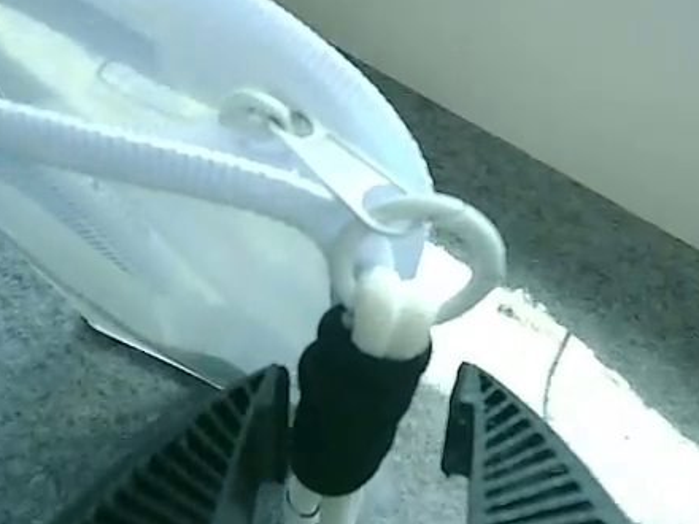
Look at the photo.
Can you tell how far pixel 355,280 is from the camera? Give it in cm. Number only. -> 10.0
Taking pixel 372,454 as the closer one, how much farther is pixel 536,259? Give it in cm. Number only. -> 26.8
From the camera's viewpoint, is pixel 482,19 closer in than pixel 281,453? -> no
